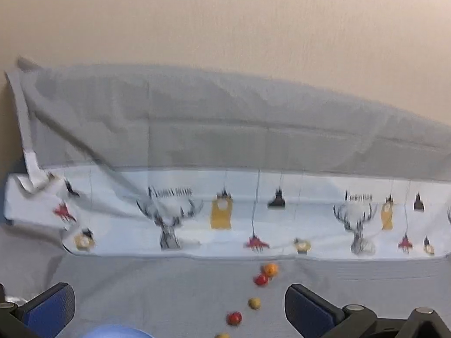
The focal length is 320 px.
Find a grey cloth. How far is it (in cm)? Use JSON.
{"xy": [120, 117], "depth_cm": 77.5}
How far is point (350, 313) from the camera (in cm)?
9.0
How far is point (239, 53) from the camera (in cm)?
84.3
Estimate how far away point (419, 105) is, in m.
0.924
